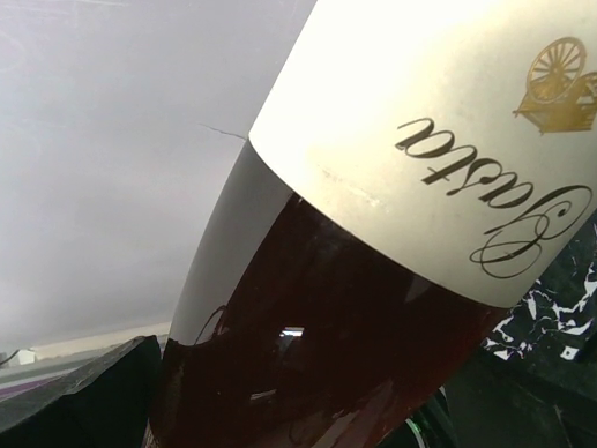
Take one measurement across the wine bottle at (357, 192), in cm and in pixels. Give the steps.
Real size ≈ 5.6 cm
Opposite edges: (261, 112), (503, 315)
Apparent size = √((503 − 261)² + (315 − 112)²) = 316 px
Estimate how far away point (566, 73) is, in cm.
6.7
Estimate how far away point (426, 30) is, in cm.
6.9
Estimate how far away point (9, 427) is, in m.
0.08
